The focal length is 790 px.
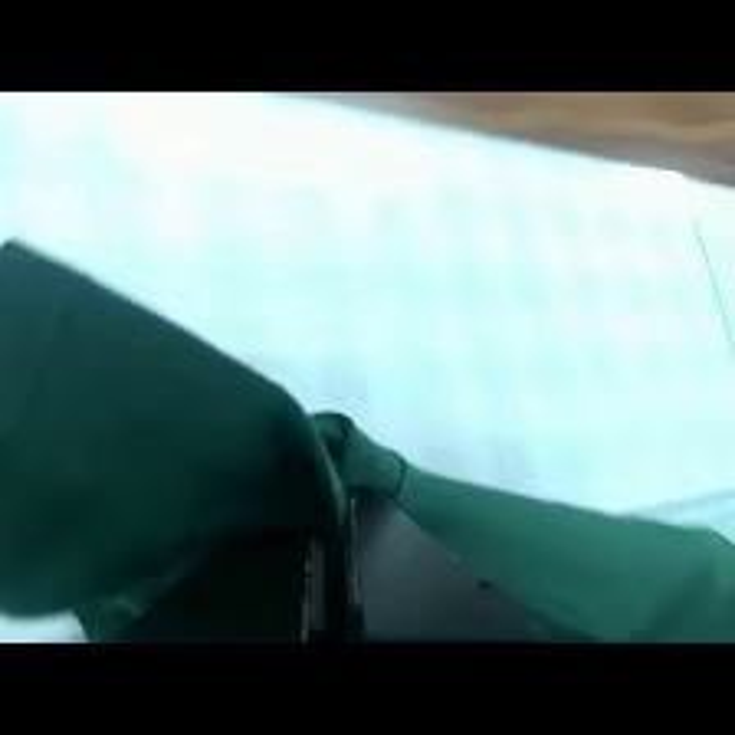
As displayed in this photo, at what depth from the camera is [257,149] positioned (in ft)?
1.926

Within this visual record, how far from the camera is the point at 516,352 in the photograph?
0.683 metres

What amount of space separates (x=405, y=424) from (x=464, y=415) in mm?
63

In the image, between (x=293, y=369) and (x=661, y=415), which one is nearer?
(x=293, y=369)

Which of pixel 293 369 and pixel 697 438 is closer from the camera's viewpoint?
pixel 293 369

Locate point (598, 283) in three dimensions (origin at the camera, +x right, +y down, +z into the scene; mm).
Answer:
(253, -95, 779)

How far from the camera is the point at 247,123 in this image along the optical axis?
589 mm

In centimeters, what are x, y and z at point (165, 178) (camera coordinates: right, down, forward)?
(-12.0, -13.7, 53.5)

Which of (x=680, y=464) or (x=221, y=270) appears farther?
(x=680, y=464)

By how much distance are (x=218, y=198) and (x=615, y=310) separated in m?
0.428

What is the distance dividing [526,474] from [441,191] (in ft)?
0.831

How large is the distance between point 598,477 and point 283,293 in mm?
334

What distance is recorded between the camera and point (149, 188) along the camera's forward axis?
0.526 m

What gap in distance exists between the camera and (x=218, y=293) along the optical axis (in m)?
0.533

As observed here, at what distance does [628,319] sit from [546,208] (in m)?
0.141

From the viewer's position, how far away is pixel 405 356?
61.0 cm

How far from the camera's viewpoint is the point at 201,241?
53.8cm

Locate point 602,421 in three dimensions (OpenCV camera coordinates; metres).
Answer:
(0.237, 0.038, 0.721)

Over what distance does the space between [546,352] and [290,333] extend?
26.4 cm

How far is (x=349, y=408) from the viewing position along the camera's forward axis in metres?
0.565

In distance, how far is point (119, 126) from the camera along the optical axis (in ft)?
1.730
